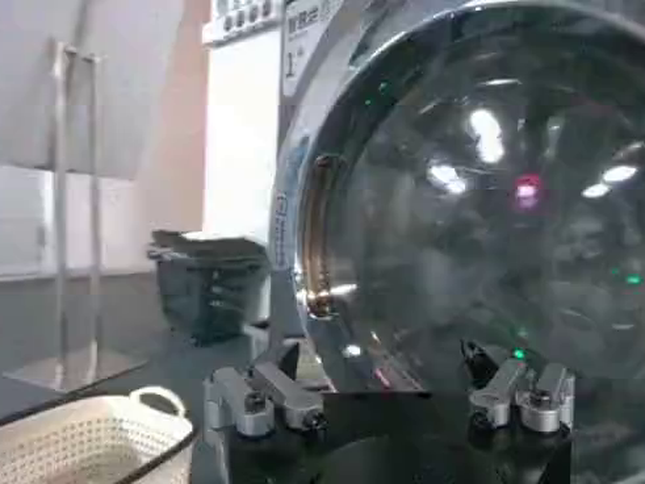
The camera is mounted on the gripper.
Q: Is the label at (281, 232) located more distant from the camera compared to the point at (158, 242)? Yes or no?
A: No.
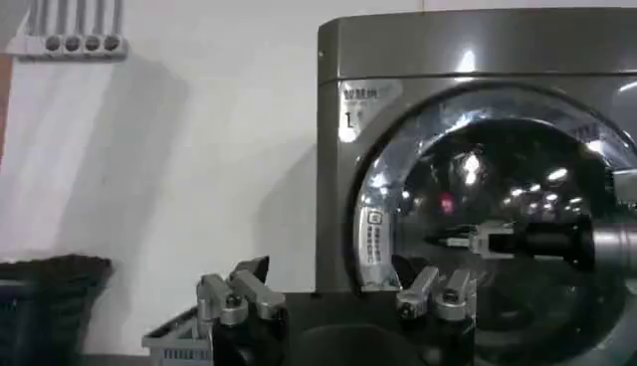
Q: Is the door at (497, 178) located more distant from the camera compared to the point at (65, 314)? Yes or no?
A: No.
